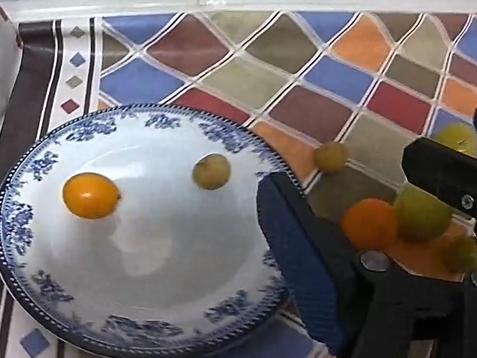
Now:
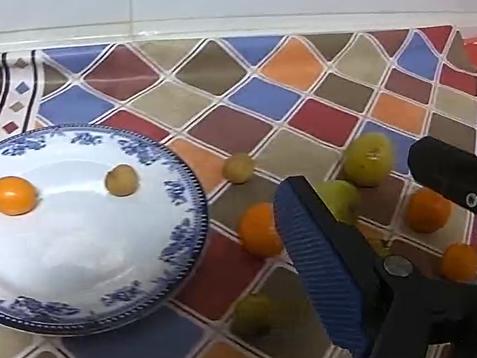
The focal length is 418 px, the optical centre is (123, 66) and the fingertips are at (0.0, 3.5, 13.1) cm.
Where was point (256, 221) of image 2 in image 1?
[366, 218]
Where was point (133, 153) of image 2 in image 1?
[217, 139]
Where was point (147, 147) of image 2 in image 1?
[233, 132]
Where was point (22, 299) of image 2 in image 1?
[114, 319]
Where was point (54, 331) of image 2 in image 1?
out of view
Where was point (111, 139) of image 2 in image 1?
[191, 122]
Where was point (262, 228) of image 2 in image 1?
[377, 226]
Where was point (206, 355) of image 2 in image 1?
out of view
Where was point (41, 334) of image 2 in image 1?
out of view
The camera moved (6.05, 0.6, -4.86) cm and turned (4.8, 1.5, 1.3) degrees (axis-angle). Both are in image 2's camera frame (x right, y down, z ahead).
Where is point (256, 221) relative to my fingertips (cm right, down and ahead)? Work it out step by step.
In image 1: (366, 218)
Lens distortion: too large to triangulate
Depth ~ 27.1 cm
Right of the camera ~ 9.4 cm
Down from the camera ~ 11.0 cm
From the fingertips = (right, down, depth) - fingertips = (9.4, 11.0, 27.1) - (0.0, 3.5, 13.1) = (9.4, 7.5, 14.0) cm
Between the fingers? no
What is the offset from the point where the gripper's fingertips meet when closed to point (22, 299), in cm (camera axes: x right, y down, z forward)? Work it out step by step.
In image 1: (114, 319)
Lens distortion: too large to triangulate
Depth ~ 24.5 cm
Right of the camera ~ -6.8 cm
Down from the camera ~ 15.7 cm
From the fingertips = (right, down, depth) - fingertips = (-6.8, 15.7, 24.5) - (0.0, 3.5, 13.1) = (-6.8, 12.2, 11.4) cm
Between the fingers? no
